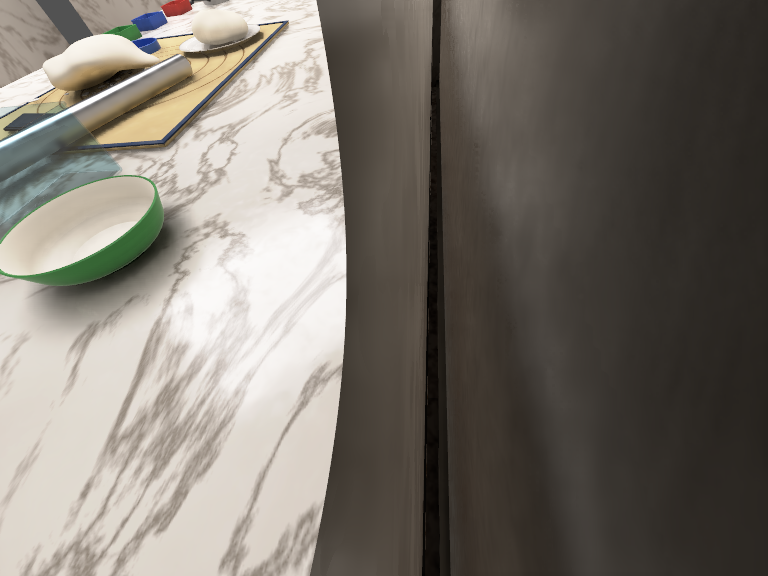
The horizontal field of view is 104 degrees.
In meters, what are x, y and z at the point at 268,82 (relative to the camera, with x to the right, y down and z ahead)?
(-0.322, -0.574, 0.836)

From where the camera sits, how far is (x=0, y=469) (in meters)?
0.285

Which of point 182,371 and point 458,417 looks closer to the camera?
point 182,371

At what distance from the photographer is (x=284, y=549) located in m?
0.224

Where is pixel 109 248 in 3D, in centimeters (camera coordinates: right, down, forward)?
(-34.4, -4.9, 37.5)

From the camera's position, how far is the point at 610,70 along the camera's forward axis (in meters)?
0.093

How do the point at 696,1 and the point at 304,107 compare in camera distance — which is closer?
the point at 696,1

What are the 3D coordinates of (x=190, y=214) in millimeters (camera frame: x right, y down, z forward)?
(-322, -122, 499)

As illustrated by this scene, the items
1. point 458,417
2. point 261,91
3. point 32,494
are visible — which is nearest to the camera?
point 32,494

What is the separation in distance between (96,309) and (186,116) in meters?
0.560

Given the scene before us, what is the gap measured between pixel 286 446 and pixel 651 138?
11.98 inches

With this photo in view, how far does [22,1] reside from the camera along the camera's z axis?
2268mm

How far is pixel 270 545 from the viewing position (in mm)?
227

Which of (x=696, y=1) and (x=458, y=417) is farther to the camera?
(x=458, y=417)

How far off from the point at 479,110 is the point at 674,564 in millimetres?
394

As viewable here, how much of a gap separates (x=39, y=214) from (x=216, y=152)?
29.5 centimetres

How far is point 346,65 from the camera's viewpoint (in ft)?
0.063

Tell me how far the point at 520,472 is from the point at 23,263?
63.9 cm

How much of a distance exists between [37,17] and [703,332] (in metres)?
4.196

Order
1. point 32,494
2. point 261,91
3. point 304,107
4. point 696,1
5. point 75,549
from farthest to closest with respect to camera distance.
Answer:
point 261,91, point 304,107, point 32,494, point 75,549, point 696,1

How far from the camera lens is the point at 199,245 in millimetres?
448

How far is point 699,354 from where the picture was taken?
0.061m

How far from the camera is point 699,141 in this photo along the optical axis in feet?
0.203
